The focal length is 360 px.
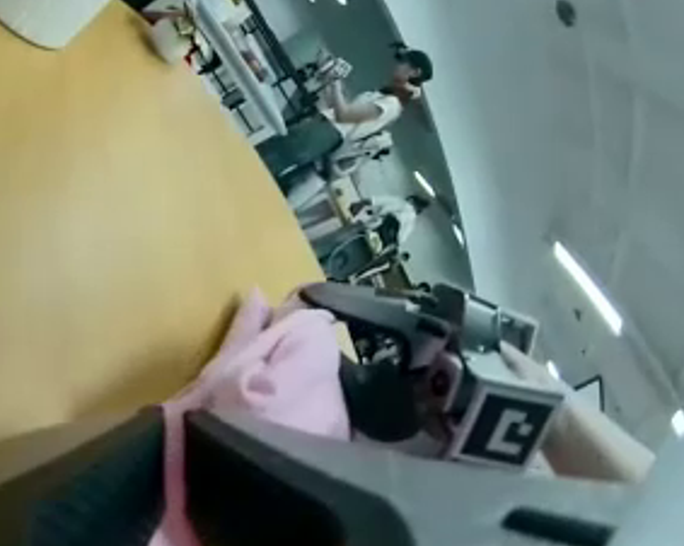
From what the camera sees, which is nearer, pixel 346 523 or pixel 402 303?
pixel 346 523

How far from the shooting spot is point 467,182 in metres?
4.747

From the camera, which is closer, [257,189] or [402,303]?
[402,303]

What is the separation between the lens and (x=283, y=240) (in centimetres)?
63.6

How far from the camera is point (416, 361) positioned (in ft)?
0.907

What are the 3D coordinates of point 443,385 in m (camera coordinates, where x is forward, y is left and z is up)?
(0.241, -0.065, -0.069)

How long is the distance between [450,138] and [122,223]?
461.9 cm

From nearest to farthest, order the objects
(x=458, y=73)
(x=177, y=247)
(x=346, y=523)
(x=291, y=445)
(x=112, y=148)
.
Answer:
(x=346, y=523)
(x=291, y=445)
(x=112, y=148)
(x=177, y=247)
(x=458, y=73)

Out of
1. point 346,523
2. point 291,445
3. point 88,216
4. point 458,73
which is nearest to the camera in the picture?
point 346,523

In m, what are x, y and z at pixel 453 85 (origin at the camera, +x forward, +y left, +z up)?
(3.904, -1.314, 1.935)

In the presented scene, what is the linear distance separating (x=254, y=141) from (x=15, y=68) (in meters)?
1.546

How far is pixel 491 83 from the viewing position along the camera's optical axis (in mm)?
3918

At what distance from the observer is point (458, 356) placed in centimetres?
24.5

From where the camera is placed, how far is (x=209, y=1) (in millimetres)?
1241

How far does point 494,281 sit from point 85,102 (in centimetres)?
623.3

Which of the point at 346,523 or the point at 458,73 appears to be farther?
the point at 458,73

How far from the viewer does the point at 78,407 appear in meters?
0.119

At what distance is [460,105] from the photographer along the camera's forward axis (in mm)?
4061

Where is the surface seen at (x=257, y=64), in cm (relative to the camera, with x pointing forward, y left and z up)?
(149.1, 32.0, 95.2)

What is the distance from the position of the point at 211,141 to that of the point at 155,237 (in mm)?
289

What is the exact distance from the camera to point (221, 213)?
38.0 centimetres

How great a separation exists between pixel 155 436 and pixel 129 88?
327 millimetres

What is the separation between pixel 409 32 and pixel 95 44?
13.244ft
